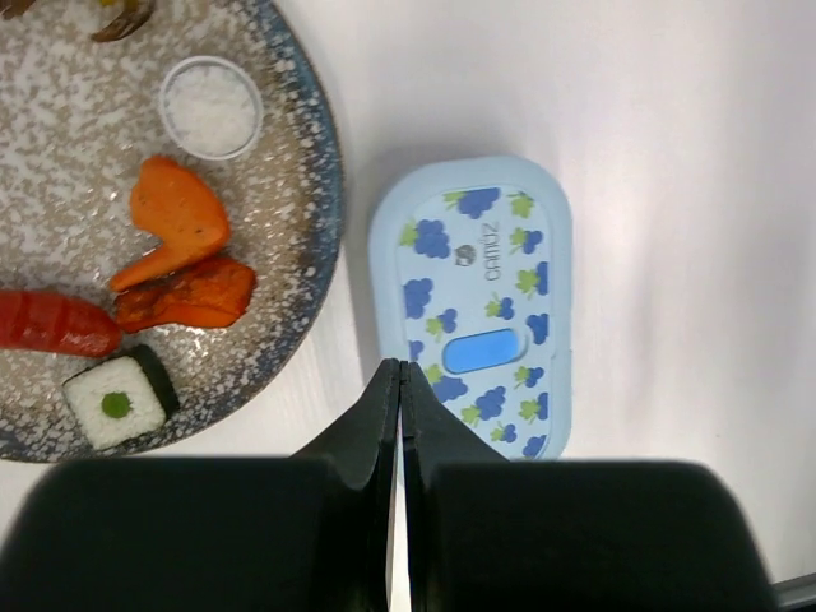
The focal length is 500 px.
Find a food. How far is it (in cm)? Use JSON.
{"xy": [46, 321], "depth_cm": 22.8}
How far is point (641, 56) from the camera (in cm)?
27.1
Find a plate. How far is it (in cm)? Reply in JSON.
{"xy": [80, 124], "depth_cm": 22.6}
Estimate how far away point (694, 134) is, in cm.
29.1
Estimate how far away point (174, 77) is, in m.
0.207
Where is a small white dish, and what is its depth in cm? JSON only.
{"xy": [194, 63], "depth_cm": 20.8}
